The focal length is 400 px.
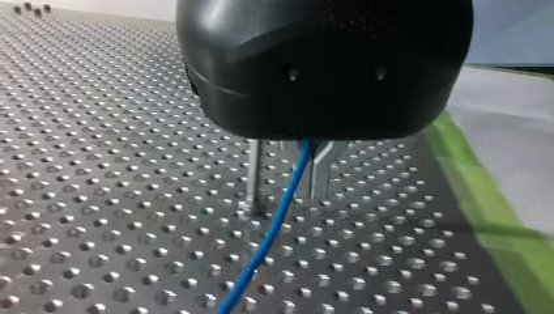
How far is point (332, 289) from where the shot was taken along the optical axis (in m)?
0.22

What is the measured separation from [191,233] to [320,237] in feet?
0.26

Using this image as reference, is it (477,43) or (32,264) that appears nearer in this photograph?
(32,264)

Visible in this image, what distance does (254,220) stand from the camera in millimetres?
256

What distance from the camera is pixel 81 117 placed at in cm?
34.4

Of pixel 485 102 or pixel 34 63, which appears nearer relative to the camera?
pixel 34 63

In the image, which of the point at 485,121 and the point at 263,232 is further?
the point at 485,121

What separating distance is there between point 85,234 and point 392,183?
0.717ft

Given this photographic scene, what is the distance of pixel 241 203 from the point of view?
0.27m

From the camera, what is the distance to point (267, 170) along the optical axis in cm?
30.8

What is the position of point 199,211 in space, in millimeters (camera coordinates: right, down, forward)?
(-53, 27, 258)

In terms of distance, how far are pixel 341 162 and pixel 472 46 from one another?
52.4cm

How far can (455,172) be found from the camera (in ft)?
1.12

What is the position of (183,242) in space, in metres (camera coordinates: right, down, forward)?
(-0.058, 0.043, 0.234)

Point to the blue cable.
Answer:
(273,226)

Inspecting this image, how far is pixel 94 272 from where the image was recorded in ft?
0.68

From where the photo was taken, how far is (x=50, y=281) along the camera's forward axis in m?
0.20

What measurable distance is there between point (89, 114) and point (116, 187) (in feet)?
0.41
